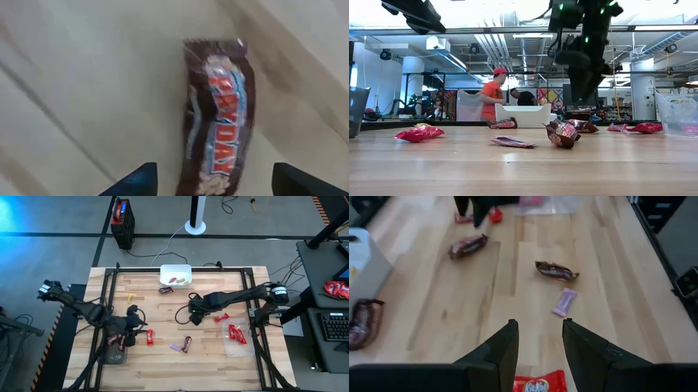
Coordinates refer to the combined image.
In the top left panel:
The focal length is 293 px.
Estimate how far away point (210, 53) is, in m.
0.156
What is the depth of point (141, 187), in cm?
8.2
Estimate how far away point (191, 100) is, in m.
0.159
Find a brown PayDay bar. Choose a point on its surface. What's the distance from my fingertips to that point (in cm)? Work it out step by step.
Where the fingertips would meet: at (223, 181), depth: about 10.9 cm
Brown PayDay bar: at (216, 123), depth: about 15.3 cm
Ahead = object depth - fingertip depth = 15.3 - 10.9 = 4.4 cm
Right of the fingertips: about 0.1 cm
Down from the fingertips: about -2.3 cm
Straight-line distance = sqrt(ahead^2 + right^2 + down^2) = sqrt(4.4^2 + 0.1^2 + (-2.3)^2) = 5.0 cm
